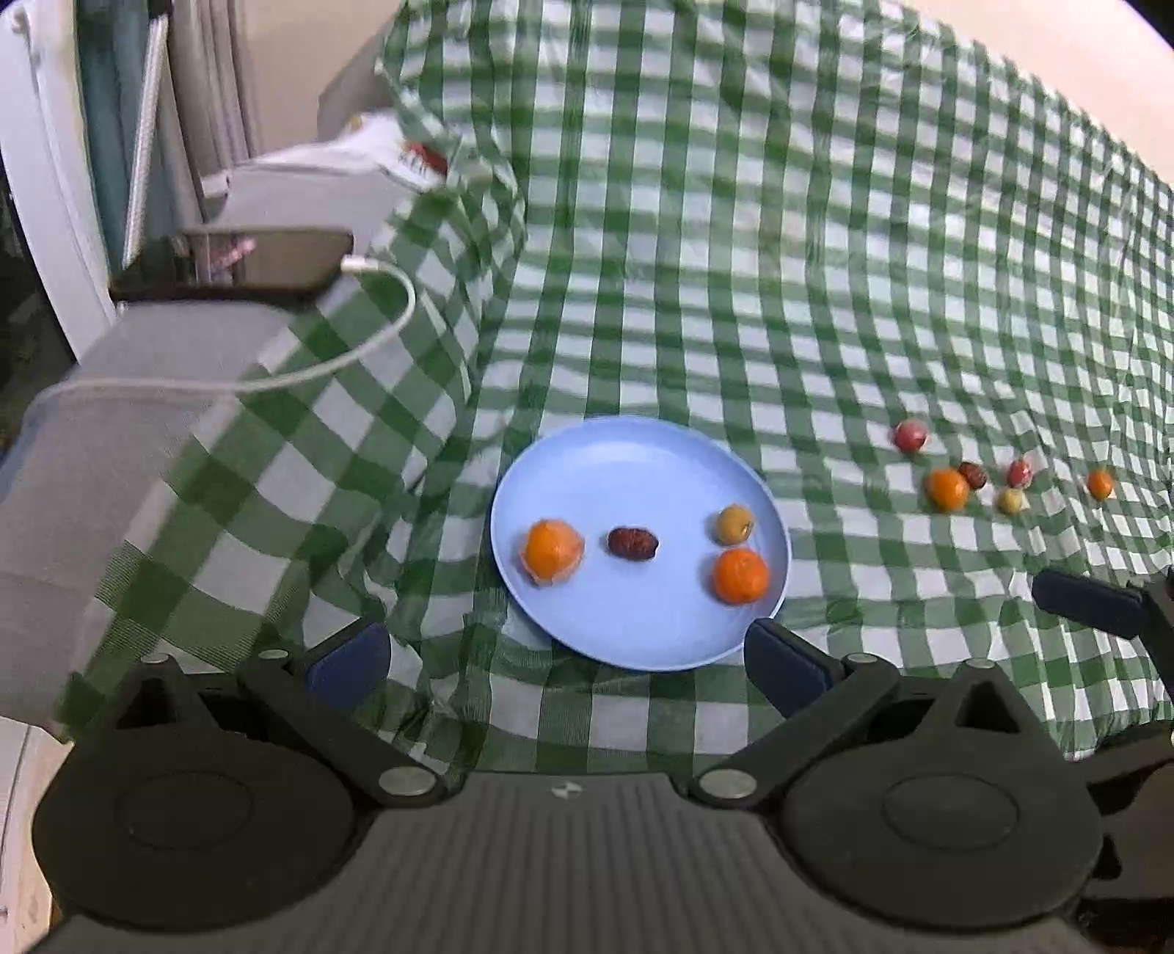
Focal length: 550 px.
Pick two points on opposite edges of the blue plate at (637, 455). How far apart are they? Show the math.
Actual span ≈ 19.8 cm
Edge pixels: (492, 504), (787, 583)
Span in the image = √((787 - 492)² + (583 - 504)²) = 305 px
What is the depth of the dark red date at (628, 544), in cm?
36.0
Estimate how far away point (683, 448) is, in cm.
40.7
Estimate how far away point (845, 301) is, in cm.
57.4
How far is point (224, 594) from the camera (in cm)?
17.8
